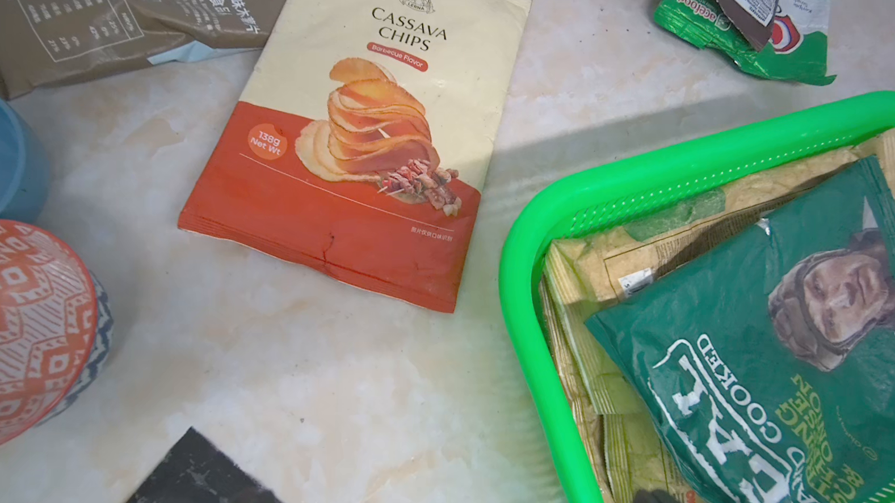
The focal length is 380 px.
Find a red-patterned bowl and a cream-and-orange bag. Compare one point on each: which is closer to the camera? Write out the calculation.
Red-patterned bowl: at (29, 294), depth ≈ 19.9 cm
Cream-and-orange bag: at (344, 176), depth ≈ 27.7 cm
Comparison: 19.9 < 27.7
Closer to the camera: red-patterned bowl
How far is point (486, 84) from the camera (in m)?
0.319
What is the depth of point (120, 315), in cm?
25.1
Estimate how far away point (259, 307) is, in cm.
26.4
